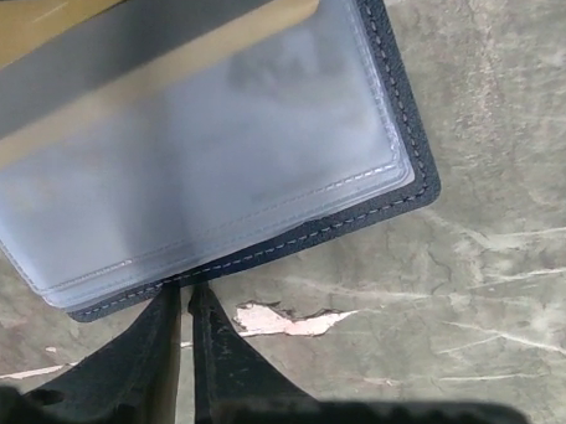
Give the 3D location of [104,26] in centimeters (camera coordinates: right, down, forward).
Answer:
(-3.3, -3.4, 9.6)

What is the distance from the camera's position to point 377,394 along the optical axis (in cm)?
17.8

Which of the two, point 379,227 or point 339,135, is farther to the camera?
point 379,227

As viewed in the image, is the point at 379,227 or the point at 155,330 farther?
the point at 379,227

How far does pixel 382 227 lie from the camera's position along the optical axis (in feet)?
0.460

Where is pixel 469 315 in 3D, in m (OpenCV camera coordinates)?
(0.053, 0.030, 0.160)

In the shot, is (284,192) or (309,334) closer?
(284,192)

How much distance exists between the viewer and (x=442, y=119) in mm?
126

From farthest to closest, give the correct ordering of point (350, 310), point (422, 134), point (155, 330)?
1. point (350, 310)
2. point (422, 134)
3. point (155, 330)

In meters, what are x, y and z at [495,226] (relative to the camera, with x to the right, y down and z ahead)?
(0.053, 0.004, 0.143)

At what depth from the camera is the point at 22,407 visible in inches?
1.38

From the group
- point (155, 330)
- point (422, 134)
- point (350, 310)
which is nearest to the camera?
point (155, 330)

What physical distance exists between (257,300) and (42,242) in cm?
6.0

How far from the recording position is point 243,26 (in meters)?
0.102

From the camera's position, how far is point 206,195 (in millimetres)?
122

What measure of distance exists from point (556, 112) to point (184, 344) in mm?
112

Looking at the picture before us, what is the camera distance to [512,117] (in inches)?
4.99

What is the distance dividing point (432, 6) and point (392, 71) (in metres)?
0.014

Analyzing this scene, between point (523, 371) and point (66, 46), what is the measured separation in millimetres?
161

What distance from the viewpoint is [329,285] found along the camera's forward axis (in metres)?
0.150

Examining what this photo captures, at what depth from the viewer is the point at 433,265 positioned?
149 millimetres

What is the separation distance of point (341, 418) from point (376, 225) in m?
0.109

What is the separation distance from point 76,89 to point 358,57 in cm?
5.6
